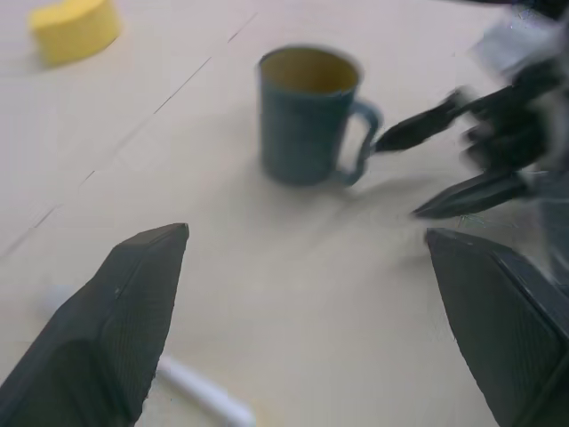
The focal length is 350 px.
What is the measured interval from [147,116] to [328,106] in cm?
22.1

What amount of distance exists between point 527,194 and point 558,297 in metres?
0.22

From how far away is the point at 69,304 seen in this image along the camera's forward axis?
61 millimetres

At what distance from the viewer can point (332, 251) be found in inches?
10.68

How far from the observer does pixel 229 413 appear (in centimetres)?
19.4

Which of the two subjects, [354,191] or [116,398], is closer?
[116,398]

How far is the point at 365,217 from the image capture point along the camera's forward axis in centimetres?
29.2

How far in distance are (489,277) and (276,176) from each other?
0.25 meters

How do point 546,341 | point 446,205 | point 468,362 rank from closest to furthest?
point 546,341 → point 468,362 → point 446,205

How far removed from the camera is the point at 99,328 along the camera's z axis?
0.06 m

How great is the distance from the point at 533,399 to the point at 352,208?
0.788 ft

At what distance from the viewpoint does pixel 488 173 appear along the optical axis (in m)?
0.24

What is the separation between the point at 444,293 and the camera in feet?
0.30

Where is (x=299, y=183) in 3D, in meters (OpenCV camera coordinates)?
(0.013, -0.027, 0.309)

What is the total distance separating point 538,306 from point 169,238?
0.258 feet

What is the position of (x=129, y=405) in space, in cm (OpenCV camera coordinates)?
(-2.9, 3.6, 6.5)

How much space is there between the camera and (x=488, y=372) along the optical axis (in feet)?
0.24

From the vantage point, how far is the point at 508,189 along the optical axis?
0.24 meters

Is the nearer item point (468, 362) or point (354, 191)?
point (468, 362)

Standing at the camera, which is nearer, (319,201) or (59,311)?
(59,311)

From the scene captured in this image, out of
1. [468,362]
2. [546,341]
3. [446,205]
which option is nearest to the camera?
[546,341]

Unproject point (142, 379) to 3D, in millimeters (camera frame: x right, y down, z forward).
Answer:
(-29, 33, 70)

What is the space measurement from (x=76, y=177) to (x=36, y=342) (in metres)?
0.31
